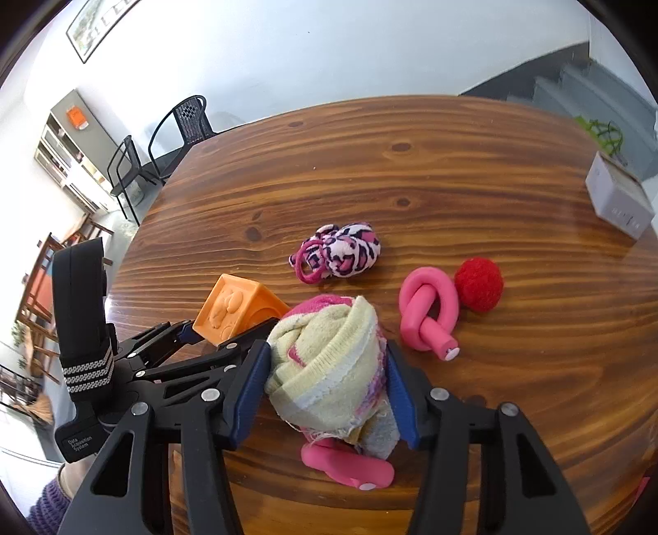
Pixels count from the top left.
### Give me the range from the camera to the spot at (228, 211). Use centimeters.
32.6 centimeters

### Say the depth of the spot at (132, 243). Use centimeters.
38.7 centimeters

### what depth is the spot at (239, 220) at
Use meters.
0.308 meters

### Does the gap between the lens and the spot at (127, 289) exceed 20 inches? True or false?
False

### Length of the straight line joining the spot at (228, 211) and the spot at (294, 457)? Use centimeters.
30.7 centimeters

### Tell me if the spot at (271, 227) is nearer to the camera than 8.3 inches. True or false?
False

